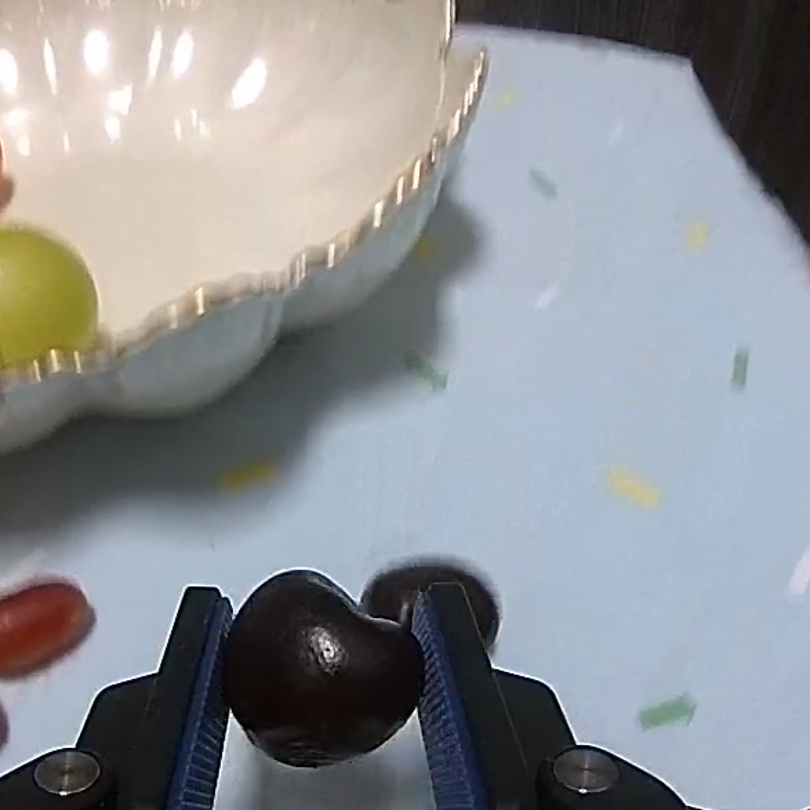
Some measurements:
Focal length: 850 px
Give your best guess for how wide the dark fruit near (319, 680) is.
26 mm
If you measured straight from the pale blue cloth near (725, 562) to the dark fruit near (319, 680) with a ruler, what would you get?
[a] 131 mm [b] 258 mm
[a]
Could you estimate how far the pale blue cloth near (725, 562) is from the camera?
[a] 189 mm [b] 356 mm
[a]
